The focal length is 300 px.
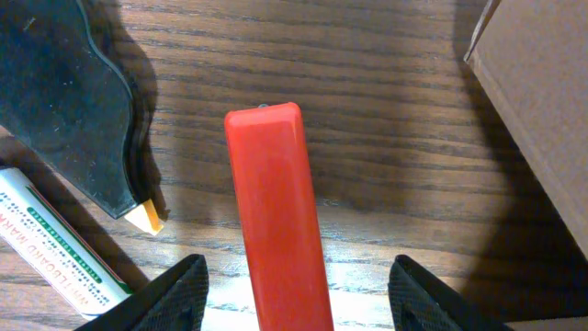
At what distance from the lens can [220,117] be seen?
0.359 ft

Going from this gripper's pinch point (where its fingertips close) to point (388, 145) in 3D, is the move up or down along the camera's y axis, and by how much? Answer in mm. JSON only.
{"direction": "up", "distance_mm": 42}

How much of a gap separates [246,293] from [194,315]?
33 mm

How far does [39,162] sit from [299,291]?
0.339 ft

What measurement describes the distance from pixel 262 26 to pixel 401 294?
9.9 cm

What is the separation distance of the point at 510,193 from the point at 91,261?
16.0 centimetres

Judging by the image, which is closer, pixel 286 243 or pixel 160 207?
pixel 286 243

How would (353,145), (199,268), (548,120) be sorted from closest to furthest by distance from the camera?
(548,120), (199,268), (353,145)

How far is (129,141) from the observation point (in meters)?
0.095

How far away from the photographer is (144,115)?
0.103 m

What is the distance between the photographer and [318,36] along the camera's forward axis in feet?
0.357

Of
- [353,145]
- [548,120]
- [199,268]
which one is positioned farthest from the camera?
[353,145]

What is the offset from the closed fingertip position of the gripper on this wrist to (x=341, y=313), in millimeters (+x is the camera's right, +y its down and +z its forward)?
(19, 26, 25)

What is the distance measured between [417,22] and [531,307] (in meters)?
0.128

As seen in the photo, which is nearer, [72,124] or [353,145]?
[72,124]

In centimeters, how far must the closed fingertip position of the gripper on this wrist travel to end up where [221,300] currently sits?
4.0

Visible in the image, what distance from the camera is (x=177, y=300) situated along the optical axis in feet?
0.244

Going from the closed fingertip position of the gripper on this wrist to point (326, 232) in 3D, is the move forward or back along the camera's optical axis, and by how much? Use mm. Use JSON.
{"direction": "forward", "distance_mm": 21}

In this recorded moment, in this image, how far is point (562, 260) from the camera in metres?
0.125

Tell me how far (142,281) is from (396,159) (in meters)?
0.108

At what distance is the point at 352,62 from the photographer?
111mm

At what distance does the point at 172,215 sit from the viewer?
4.41 inches

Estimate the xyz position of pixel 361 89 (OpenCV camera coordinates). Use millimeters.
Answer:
(24, -29, 112)

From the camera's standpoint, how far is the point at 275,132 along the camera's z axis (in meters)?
0.082

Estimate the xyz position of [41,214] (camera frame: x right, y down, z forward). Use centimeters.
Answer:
(-8.4, 1.6, 9.8)

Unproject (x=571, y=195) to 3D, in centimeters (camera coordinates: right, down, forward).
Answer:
(6.3, 0.7, 6.7)
